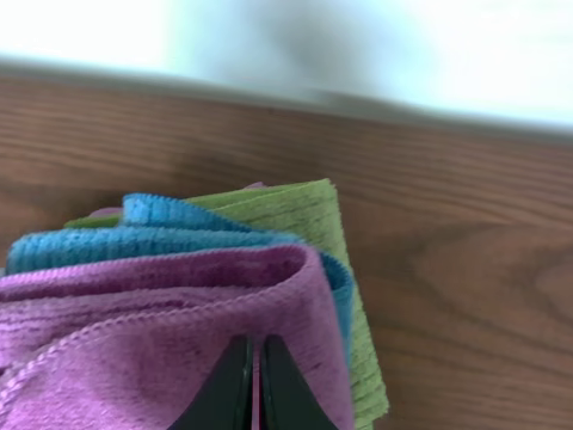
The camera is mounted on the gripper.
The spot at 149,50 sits 27.1 centimetres from the camera.
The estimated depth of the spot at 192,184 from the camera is 26.4 centimetres.
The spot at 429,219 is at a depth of 27.4 centimetres.
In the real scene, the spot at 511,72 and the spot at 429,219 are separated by 11.1 centimetres, point to point.
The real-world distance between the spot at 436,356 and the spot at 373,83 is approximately 19.0 centimetres.
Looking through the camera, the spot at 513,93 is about 28.4 centimetres away.
